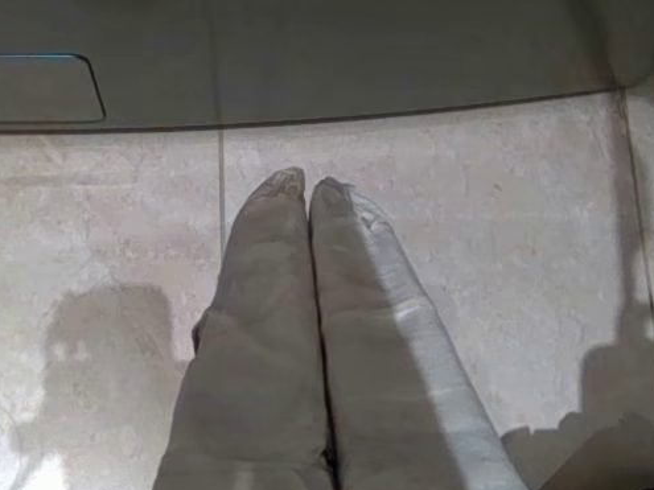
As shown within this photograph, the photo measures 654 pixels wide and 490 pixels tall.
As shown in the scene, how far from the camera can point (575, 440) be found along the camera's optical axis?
674 millimetres

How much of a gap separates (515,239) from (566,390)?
0.122 m

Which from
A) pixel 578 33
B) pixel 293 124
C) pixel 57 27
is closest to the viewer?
pixel 57 27

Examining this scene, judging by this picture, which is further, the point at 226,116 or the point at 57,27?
the point at 226,116

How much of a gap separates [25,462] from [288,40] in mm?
357

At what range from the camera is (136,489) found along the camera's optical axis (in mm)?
625

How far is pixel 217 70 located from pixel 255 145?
0.122 m

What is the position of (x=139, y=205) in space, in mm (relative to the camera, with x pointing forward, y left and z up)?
(676, 150, 33)

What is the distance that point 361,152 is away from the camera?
2.331 feet

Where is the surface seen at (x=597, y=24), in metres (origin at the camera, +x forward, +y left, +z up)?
(0.603, -0.177, 0.147)

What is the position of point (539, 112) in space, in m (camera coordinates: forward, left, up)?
(0.737, -0.171, 0.109)

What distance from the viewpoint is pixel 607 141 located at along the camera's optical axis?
739 millimetres

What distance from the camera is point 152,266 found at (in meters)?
0.666

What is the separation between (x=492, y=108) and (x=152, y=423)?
37.2cm

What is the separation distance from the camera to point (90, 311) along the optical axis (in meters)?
0.651

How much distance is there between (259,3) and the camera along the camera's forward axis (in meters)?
0.504

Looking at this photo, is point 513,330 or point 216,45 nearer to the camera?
point 216,45

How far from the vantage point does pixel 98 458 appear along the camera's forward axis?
0.626 metres

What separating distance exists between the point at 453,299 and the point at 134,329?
0.250 metres

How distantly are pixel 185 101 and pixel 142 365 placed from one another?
20.0cm

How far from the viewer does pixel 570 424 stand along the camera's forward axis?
0.677m

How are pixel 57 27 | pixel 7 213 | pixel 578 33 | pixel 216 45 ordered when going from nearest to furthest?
pixel 57 27 < pixel 216 45 < pixel 578 33 < pixel 7 213

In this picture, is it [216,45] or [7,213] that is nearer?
[216,45]
